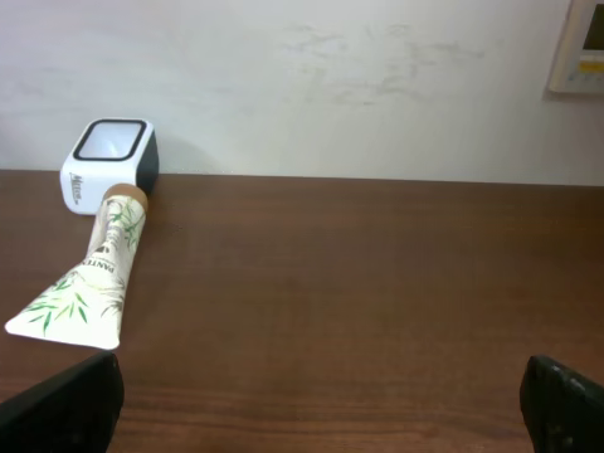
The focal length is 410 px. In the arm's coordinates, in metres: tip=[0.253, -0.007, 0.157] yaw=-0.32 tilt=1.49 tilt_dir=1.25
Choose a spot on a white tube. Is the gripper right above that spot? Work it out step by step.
White tube: at (73, 315)
Where the gripper would land: below the image
Gap right in the image ≈ -0.186 m
Gap up in the image ≈ 0.169 m
Image right, in the arm's axes = (cos(yaw), sin(yaw)) = (cos(-0.32), sin(-0.32)) = (0.949, -0.315)
Image up, in the arm's axes = (-sin(yaw), cos(yaw)) = (0.315, 0.949)
Move = gap right × image right + gap up × image up = -0.186 × (0.949, -0.315) + 0.169 × (0.315, 0.949) = (-0.123, 0.219) m
Target = tip + move = (0.253, -0.007) + (-0.123, 0.219) = (0.130, 0.212) m
Length of the move = √((-0.123)² + 0.219²) = 0.251 m
Lined up (within 0.02 m)? 0.251 ≥ 0.02, so no
